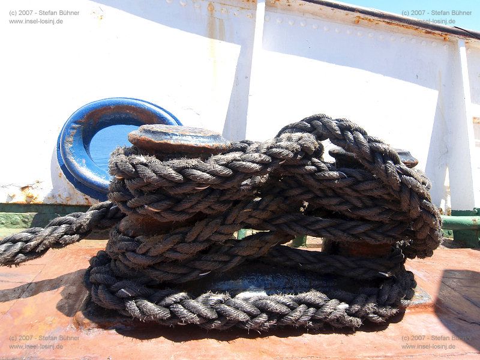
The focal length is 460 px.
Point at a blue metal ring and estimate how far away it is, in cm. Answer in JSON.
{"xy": [88, 129], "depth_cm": 197.2}
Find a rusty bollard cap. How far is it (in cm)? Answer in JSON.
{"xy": [177, 140], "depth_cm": 114.5}
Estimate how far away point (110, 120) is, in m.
2.02
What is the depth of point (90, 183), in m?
1.90
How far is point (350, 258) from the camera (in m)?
1.26
